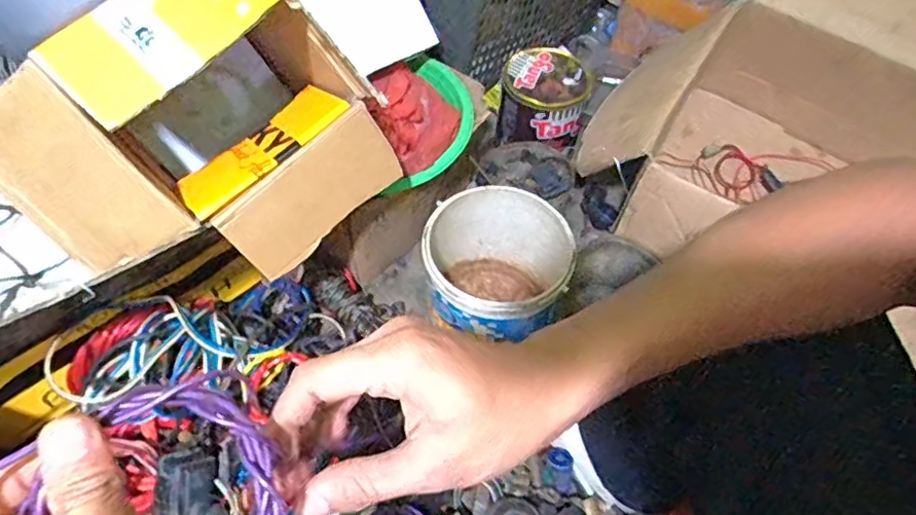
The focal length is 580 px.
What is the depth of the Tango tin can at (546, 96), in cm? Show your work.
Edge pixels: (555, 47), (555, 146)
Real size ~ 17.0 cm
Apparent size = 146 - 47 = 99 px
Depth = focal length * real size / apparent size = 580 * 17.0 / 99 = 99.6 cm
